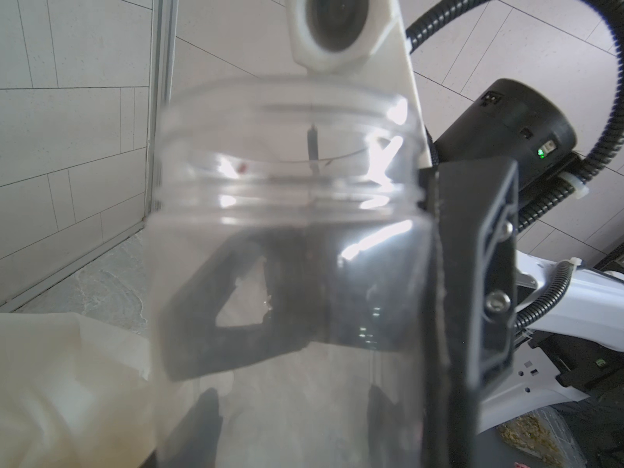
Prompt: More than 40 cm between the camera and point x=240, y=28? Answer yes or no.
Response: yes

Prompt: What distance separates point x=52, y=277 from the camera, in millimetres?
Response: around 488 mm

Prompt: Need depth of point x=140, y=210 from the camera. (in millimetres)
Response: around 700 mm

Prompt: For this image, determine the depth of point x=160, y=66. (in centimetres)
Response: around 55.8 cm

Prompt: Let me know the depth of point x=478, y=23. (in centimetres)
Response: around 46.9 cm

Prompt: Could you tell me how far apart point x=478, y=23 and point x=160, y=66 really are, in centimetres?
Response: around 60.9 cm

